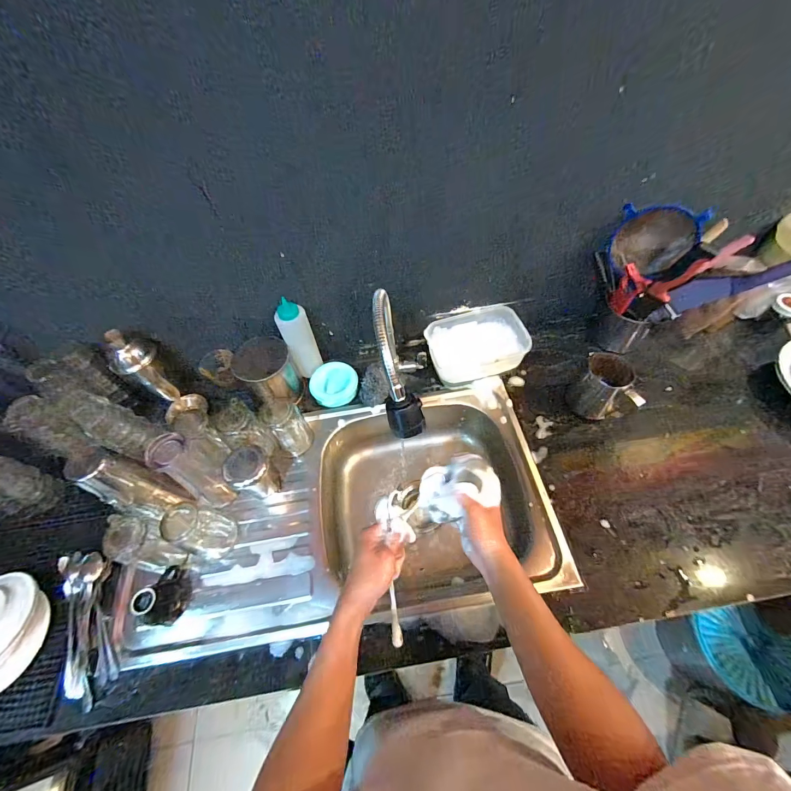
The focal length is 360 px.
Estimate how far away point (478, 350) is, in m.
0.74
